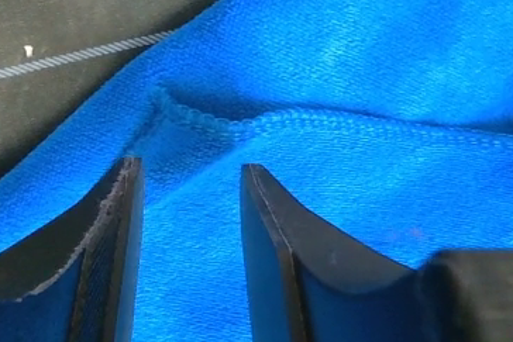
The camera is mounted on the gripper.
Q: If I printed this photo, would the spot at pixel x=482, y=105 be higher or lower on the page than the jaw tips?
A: higher
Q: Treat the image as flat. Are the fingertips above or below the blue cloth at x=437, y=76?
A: below
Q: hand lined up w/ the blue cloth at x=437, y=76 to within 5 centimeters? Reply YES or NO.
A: NO
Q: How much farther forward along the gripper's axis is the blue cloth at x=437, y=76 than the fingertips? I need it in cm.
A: 4.2 centimeters
